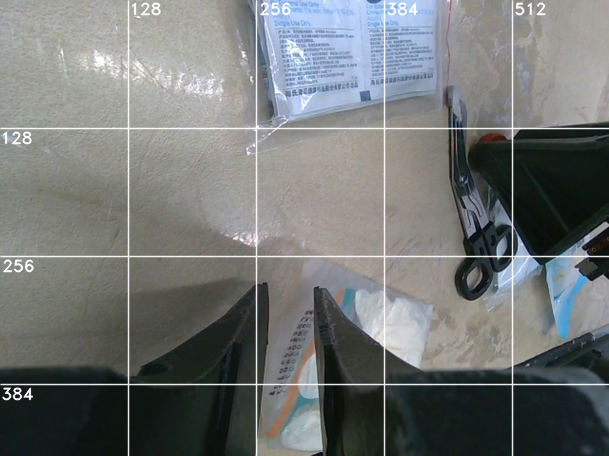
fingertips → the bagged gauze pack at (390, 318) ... 8.4 cm
